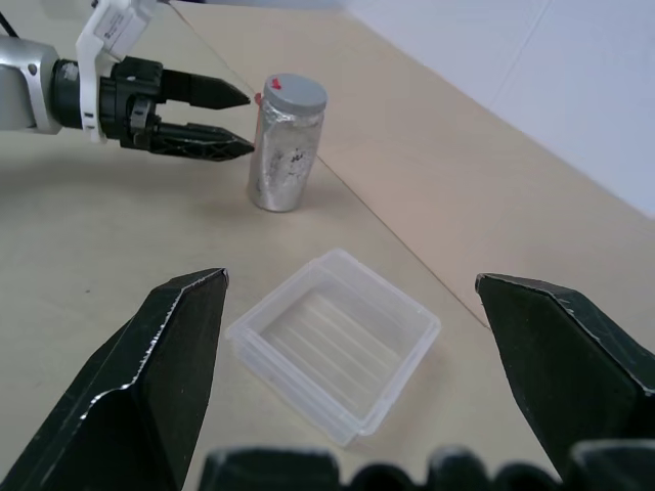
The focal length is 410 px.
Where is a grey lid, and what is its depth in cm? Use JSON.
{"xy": [294, 94], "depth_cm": 30.6}
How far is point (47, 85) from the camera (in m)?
0.28
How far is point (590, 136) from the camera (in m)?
0.61
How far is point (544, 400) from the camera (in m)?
0.08
